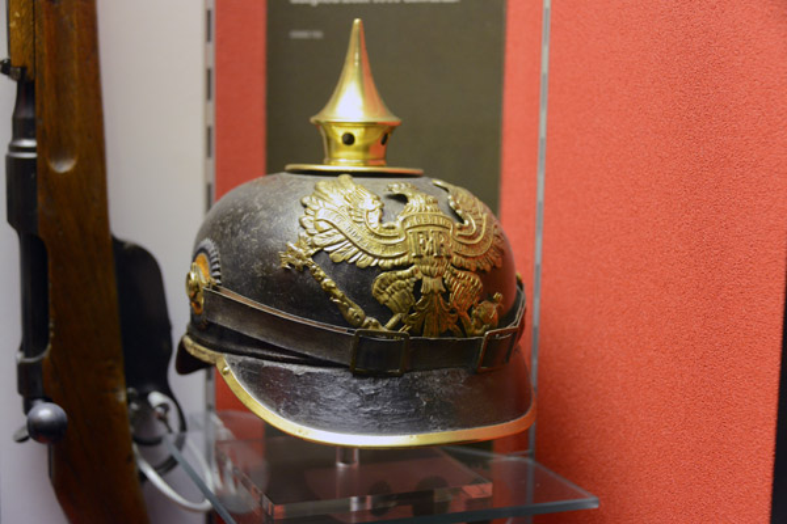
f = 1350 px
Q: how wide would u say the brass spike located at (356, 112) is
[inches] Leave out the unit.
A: 2.4
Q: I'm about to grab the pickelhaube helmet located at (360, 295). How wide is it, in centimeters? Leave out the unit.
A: 19.6
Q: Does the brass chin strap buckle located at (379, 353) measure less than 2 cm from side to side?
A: No
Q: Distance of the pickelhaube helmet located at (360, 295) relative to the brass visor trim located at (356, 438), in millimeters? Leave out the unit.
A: 90
